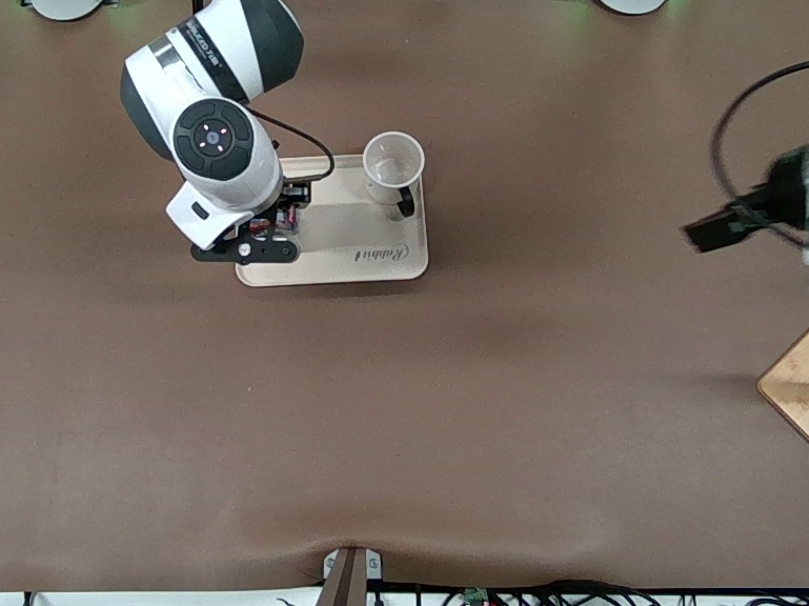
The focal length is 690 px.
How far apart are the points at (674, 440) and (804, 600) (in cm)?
25.1
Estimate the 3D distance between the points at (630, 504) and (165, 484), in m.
0.663
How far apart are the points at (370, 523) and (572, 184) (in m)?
0.617
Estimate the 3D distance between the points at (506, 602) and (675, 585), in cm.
23.0
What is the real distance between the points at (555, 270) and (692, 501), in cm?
37.4
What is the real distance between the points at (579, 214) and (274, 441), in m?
0.601
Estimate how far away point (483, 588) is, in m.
0.940
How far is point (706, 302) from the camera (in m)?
1.076
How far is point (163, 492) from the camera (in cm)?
99.5
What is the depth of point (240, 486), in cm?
99.7
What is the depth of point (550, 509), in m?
0.974
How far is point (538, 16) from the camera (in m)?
1.271
